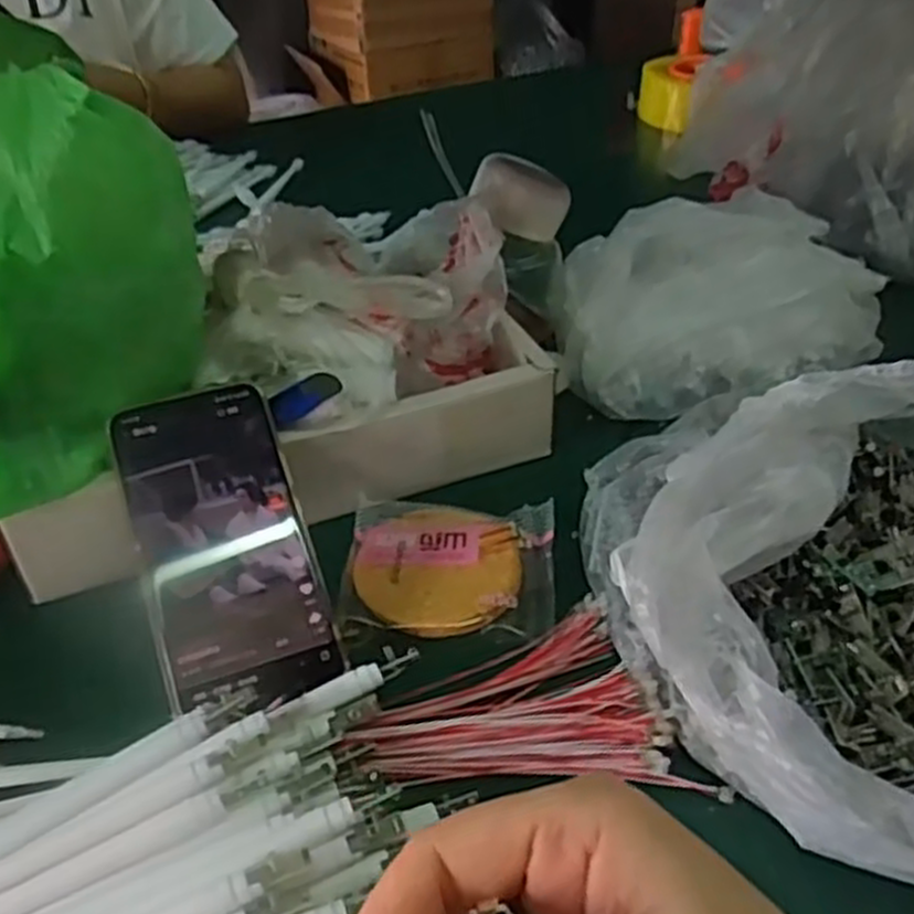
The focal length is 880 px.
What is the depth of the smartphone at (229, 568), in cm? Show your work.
Edges: (189, 393), (264, 706)
Real size parallel to the image plane ≈ 15.0 cm
Size in the image = sqrt((264 - 189)^2 + (706 - 393)^2) = 322 px
Depth = focal length * real size / size in the image = 880 * 15.0 / 322 = 41.0 cm
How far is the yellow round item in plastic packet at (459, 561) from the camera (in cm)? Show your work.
Edges: (343, 571), (553, 571)
Real size parallel to the image plane ≈ 10.8 cm
Size in the image = 553 - 343 = 210 px
Depth = focal length * real size / size in the image = 880 * 10.8 / 210 = 45.3 cm
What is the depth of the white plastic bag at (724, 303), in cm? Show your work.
Edges: (566, 372), (887, 279)
Real size parallel to the image plane ≈ 22.8 cm
Size in the image = sqrt((887 - 566)^2 + (372 - 279)^2) = 334 px
Depth = focal length * real size / size in the image = 880 * 22.8 / 334 = 60.1 cm
